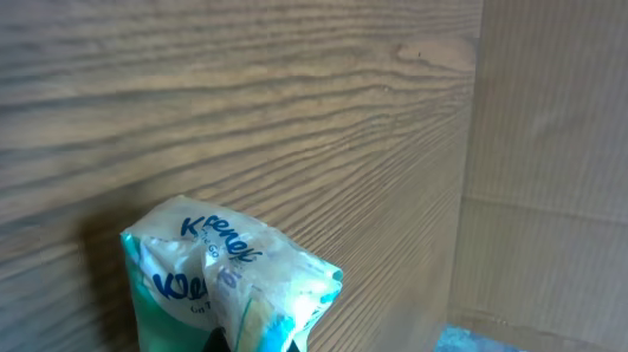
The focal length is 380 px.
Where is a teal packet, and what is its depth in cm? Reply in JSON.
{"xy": [221, 273], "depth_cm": 8.6}
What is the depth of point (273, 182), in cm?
18.1
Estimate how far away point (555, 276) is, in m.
0.48
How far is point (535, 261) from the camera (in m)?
0.49
